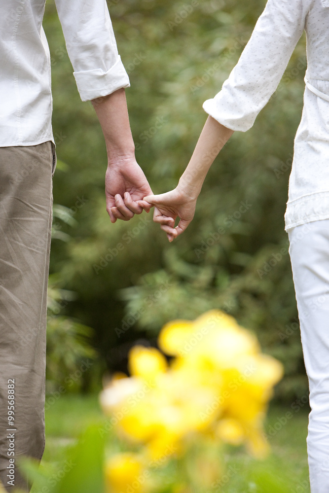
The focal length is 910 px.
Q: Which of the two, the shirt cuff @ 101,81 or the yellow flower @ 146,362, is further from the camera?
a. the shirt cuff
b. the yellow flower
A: a
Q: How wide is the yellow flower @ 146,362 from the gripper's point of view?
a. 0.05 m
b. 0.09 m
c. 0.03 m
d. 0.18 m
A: a
